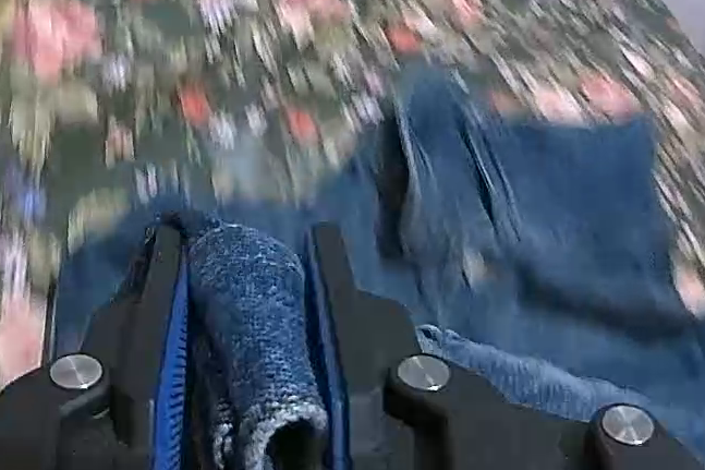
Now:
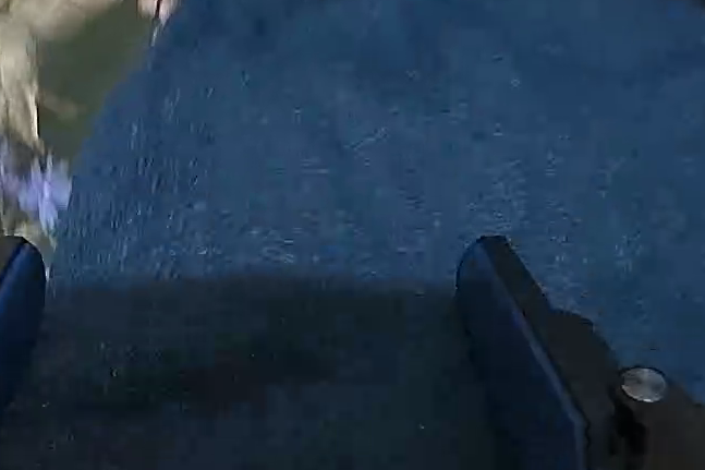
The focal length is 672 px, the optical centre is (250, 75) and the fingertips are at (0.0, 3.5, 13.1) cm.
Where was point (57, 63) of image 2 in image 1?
[62, 143]
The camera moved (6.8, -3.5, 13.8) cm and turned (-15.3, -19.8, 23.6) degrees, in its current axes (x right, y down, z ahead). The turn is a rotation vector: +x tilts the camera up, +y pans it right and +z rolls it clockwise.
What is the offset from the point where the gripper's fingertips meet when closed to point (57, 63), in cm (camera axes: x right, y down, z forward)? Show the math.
Match in image 1: (62, 143)
Lens distortion: small
Without the rotation = (62, 143) rotated by (15.3, 19.8, -23.6) degrees = (299, -13)
Parallax in x = 299 − 57 = 242 px
Pixels from centre = 299 − 250 = 49 px
Depth = (focal length × move right − pixels from centre × move ahead) / parallax = (672 × 6.8 − 49 × 13.8) / 242 = (4569.6 − 676.2) / 242 = 3893.4 / 242 = 16.1 cm
Right of the camera ≈ -4.8 cm
Down from the camera ≈ -0.3 cm
Offset = (right, down, depth) − fingertips = (-4.8, -0.3, 16.1) − (0.0, 3.5, 13.1) = (-4.8, -3.8, 3.0) cm
Between the fingers? no
